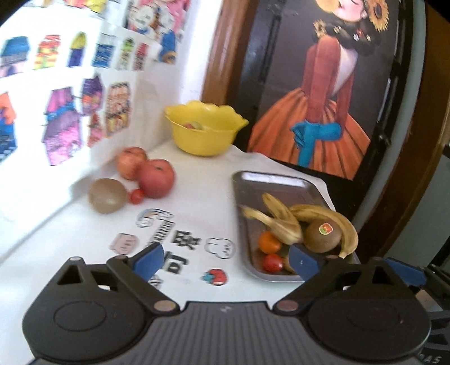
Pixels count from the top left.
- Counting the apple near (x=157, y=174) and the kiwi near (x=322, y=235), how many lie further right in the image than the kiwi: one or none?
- None
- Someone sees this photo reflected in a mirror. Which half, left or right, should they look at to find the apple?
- Right
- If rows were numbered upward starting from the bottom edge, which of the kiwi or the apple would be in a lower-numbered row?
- The kiwi
